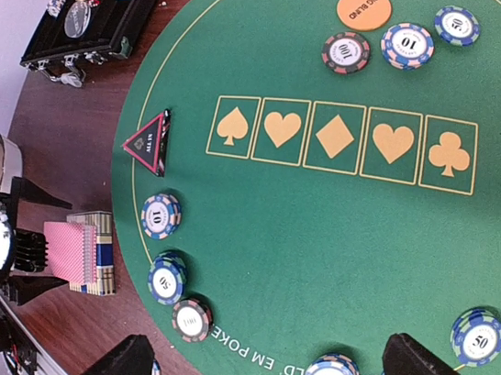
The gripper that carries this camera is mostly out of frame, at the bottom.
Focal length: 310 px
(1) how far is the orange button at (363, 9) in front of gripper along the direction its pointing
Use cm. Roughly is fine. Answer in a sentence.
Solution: Looking down the gripper's axis, the fingertips are behind the orange button at (363, 9) by 22 cm.
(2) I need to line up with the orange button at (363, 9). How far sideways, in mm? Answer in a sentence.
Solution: Seen from the wrist camera, the orange button at (363, 9) is offset from the fingertips by 87 mm right.
